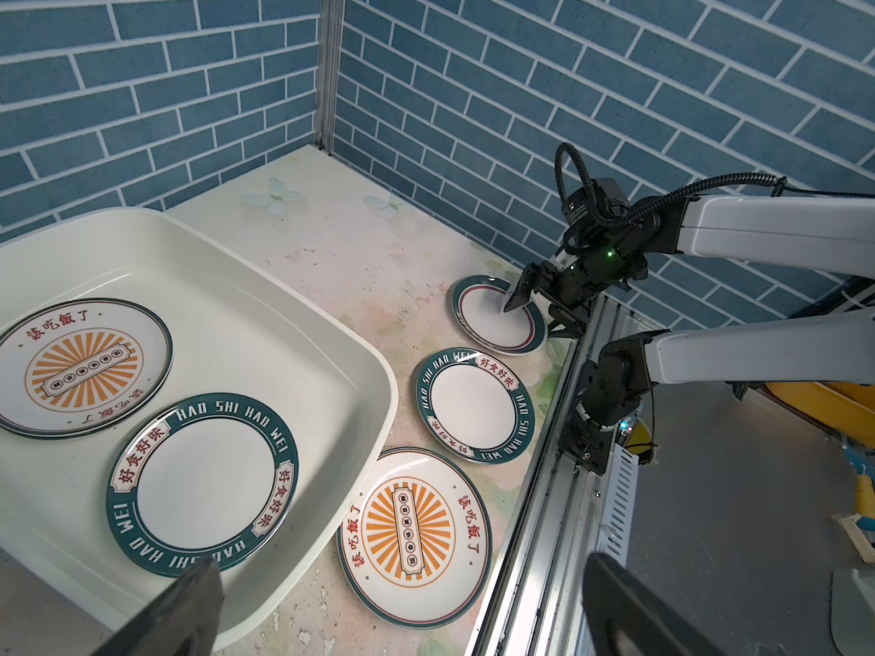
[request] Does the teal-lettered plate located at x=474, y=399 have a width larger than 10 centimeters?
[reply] yep
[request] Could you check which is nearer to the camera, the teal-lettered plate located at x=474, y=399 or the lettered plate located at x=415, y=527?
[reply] the lettered plate
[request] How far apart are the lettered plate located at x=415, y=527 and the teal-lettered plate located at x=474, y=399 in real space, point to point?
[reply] 19.7 centimeters
